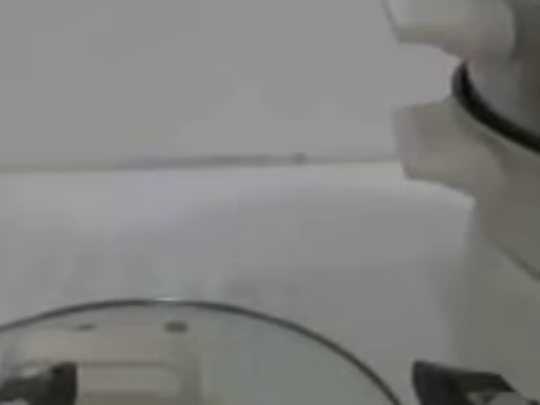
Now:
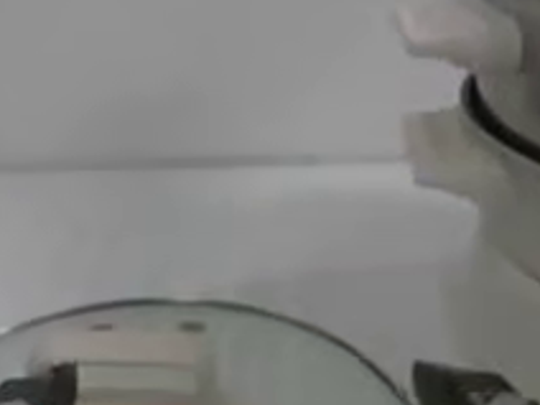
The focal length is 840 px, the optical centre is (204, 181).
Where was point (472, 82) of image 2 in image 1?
[464, 71]
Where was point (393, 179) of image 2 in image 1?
[386, 177]
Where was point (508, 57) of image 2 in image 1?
[500, 42]
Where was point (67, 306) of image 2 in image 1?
[49, 308]
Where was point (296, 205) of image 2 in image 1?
[285, 205]
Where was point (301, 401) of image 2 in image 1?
[289, 403]
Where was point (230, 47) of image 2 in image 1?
[217, 45]
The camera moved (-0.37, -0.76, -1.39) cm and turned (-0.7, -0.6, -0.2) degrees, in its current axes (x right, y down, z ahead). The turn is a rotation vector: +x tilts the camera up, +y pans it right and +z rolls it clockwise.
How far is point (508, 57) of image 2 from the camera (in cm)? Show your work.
Match in image 1: (500, 42)
Lens distortion: small
Corrected for the turn = (500, 42) rotated by (0.7, 0.6, 0.2) degrees = (511, 32)
Parallax in y = 32 - 57 = -25 px
Pixels from centre = 32 - 181 = -149 px
Depth = (focal length · move down - pixels from centre · move ahead) / parallax = (840 · (-0.76) - (-149) · (-1.39)) / (-25) = (-638.4 - 207.11) / (-25) = -845.51 / (-25) = 33.8 cm
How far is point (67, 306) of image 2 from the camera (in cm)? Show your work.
Match in image 1: (49, 308)
Lens distortion: small
Corrected for the turn = (49, 308) rotated by (0.7, 0.6, 0.2) degrees = (58, 297)
Parallax in x = 58 - 67 = -9 px, too small to triangulate
Depth by eye ≈ 53.5 cm
